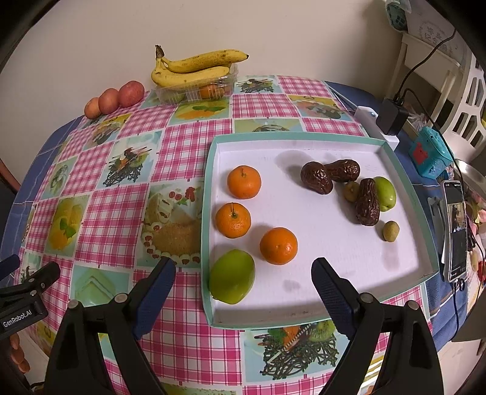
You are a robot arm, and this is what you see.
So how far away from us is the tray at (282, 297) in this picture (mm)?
Around 163 millimeters.

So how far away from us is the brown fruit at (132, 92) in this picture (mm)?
Around 349 millimeters.

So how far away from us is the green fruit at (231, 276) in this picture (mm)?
Around 145 millimeters.

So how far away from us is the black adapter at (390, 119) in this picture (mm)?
Around 222 millimeters.

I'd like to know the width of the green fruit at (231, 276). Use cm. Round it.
Somewhere near 4 centimeters.

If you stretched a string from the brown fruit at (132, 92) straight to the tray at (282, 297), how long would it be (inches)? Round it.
I get 21 inches.

